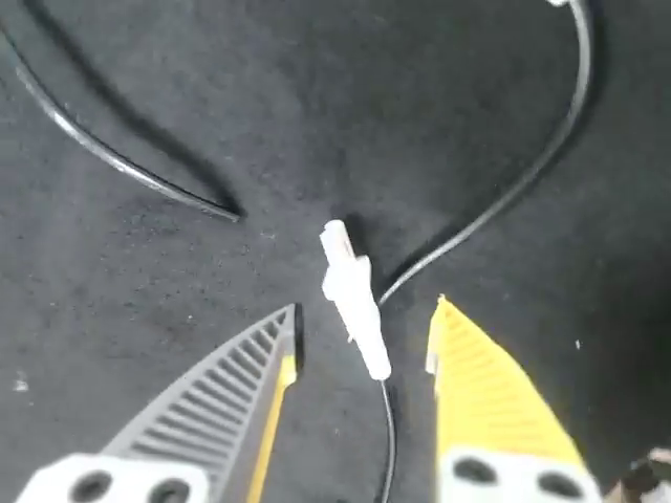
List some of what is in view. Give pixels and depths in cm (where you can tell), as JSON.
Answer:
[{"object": "thin black cord", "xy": [392, 440]}, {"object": "black desk", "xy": [157, 314], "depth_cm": 18.6}, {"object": "slim white two-prong plug", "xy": [351, 300], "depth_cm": 15.7}]

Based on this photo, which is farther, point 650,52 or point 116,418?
point 116,418

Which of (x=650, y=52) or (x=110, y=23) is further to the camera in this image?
(x=110, y=23)

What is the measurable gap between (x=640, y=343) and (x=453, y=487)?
118mm

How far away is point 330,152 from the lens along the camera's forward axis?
0.520ft

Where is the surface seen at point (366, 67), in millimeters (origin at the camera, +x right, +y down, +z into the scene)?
(13, -56, 150)

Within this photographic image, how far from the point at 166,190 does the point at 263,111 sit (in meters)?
0.044

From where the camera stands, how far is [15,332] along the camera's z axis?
20.2cm

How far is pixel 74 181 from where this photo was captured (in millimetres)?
179

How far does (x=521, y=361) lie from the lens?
0.540ft

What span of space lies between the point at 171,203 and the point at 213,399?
3.90 inches

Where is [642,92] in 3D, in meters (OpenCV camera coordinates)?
(0.092, -0.044, 0.138)

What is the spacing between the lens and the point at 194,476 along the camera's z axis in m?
0.072

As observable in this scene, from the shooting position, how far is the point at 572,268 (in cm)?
15.4

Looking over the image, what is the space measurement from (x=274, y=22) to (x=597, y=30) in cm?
9.5

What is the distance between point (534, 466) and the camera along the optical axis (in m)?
0.075

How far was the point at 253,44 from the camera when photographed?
0.506ft
